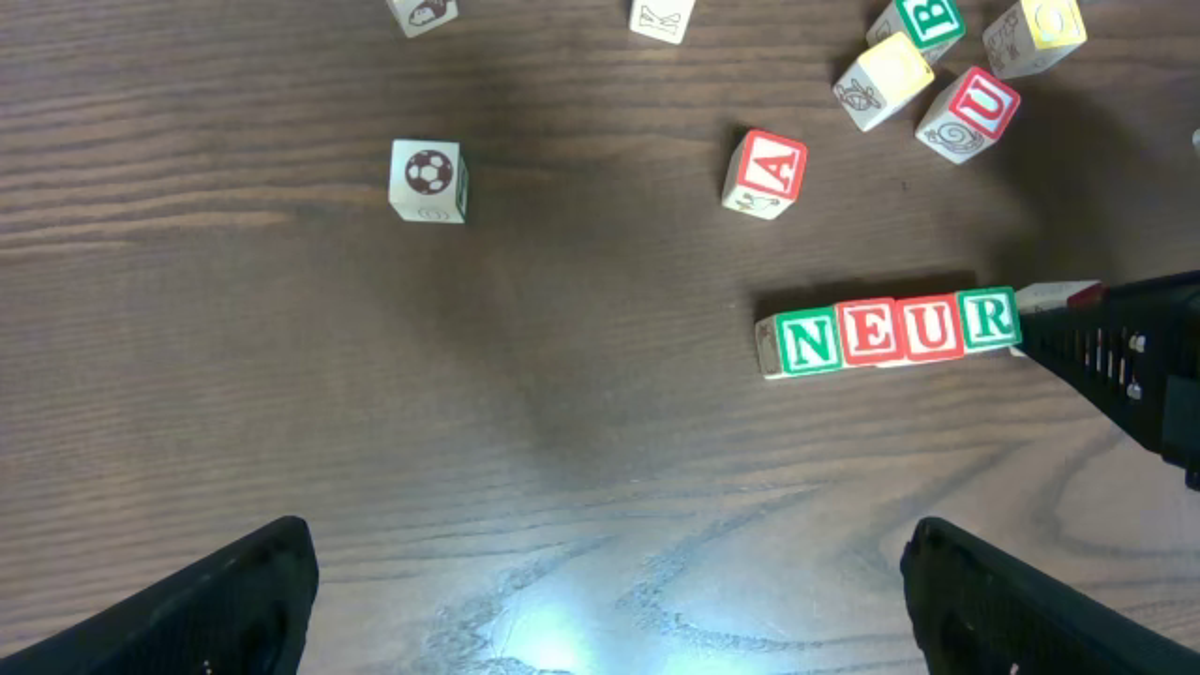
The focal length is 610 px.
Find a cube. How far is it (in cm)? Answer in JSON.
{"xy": [889, 74], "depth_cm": 29.8}
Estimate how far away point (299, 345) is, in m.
0.295
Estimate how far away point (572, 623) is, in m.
0.290
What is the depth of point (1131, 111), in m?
0.349
